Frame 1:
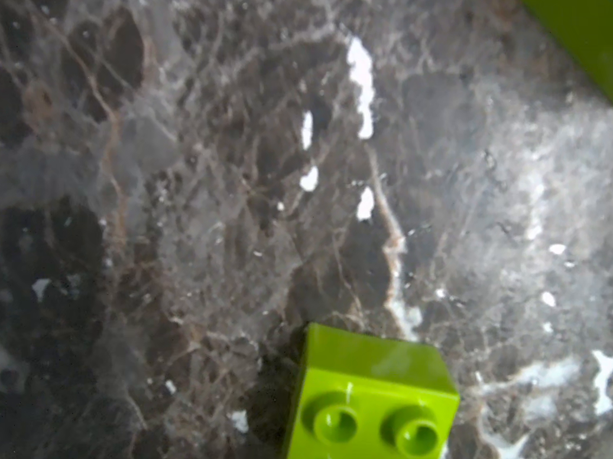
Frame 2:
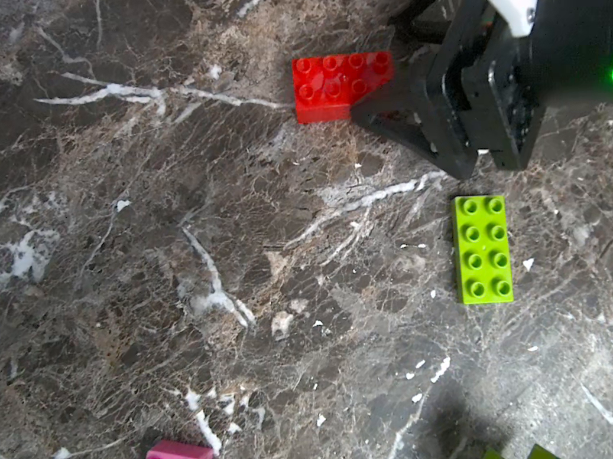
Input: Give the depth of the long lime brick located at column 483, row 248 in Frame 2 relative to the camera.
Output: Around 24.0 cm
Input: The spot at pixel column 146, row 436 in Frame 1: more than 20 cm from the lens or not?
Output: No
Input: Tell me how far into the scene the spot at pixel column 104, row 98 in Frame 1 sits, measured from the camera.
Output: Around 8.5 cm
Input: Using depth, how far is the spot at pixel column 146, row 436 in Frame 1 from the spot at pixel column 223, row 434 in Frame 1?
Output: Around 2.0 cm
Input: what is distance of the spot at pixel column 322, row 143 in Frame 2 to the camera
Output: Around 26.6 cm
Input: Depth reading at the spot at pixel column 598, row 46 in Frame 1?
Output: Around 6.9 cm
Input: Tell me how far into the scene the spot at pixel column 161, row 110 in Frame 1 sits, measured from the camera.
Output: Around 8.5 cm
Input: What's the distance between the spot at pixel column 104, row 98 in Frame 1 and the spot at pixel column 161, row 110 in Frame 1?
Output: Around 1.1 cm
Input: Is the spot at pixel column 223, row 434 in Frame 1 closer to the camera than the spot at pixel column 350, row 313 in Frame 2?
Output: Yes
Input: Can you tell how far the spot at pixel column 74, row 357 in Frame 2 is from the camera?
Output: Around 24.8 cm
